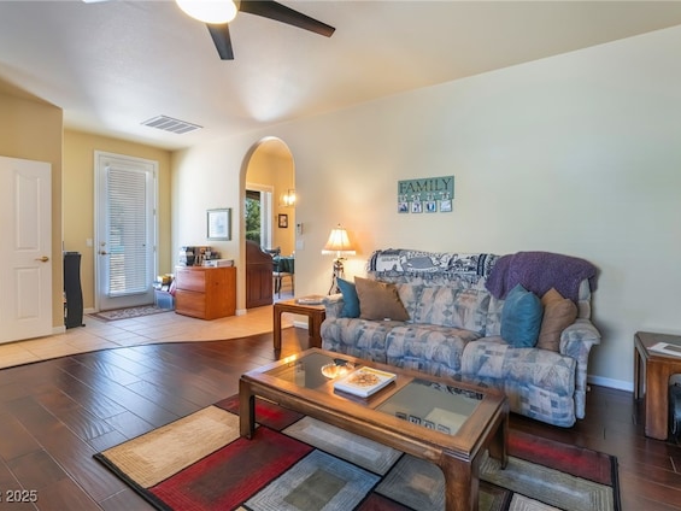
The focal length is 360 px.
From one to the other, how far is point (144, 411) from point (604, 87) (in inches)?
163

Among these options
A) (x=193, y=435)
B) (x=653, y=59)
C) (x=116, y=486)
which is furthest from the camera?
(x=653, y=59)

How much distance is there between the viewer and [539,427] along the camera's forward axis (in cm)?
223

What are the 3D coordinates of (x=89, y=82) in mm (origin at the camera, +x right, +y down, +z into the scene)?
(-2452, -1697, 3687)

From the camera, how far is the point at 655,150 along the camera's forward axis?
8.62 feet

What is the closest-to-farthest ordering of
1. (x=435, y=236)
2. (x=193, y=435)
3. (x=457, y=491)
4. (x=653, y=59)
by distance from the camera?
(x=457, y=491)
(x=193, y=435)
(x=653, y=59)
(x=435, y=236)

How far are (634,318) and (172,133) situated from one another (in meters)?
5.89

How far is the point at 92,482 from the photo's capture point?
1762 millimetres

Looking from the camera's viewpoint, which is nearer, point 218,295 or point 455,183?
point 455,183

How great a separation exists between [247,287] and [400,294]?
3.22m

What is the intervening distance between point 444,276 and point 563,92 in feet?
6.04

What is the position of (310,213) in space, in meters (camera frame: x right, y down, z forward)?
(-0.38, -0.53, 4.70)

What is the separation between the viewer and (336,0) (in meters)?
2.34

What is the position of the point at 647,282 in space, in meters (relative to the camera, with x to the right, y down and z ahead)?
(2.33, 0.21, 2.67)

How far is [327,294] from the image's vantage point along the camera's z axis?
4566mm

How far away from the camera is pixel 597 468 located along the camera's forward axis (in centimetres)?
179

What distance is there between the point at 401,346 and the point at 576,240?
170 cm

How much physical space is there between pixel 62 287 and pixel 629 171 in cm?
591

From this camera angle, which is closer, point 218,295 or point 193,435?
point 193,435

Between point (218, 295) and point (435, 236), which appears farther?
point (218, 295)

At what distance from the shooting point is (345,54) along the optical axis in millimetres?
3028

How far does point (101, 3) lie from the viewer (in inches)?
96.1

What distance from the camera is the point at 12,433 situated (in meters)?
2.20
